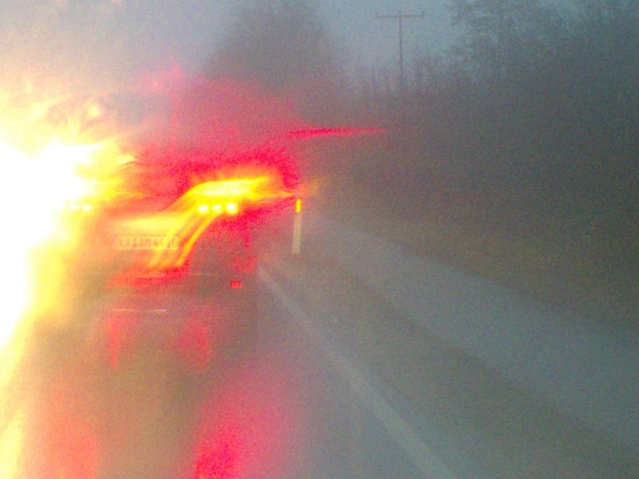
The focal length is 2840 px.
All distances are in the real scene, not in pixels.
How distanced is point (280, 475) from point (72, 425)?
159 centimetres

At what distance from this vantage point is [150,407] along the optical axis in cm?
2127

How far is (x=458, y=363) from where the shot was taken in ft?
74.1

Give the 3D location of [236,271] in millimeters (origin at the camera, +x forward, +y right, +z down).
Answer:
(21039, -614, 235)

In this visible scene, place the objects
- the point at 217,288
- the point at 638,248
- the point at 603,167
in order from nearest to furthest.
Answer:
the point at 217,288, the point at 638,248, the point at 603,167

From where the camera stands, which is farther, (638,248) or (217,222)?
(638,248)

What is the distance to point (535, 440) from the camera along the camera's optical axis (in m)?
16.5

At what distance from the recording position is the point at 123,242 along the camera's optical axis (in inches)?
826

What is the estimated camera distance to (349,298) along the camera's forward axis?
21.1 meters

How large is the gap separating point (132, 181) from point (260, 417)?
6.55 feet

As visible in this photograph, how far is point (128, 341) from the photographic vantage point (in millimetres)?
21170

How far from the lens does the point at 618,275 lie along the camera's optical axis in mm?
37345

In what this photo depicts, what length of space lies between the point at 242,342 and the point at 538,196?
32.8m

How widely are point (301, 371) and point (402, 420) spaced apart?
4.87 m

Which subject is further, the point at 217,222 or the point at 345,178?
the point at 345,178

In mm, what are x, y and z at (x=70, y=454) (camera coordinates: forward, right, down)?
(21168, -1858, 1596)

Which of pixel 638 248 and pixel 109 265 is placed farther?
pixel 638 248

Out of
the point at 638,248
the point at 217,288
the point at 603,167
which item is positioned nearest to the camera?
the point at 217,288

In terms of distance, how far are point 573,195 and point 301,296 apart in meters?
28.1

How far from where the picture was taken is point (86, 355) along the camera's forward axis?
21064mm

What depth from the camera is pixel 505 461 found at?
1479 centimetres

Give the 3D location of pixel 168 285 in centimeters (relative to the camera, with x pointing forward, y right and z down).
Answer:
(2099, -112, 33)

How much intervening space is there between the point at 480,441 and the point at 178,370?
8587 mm
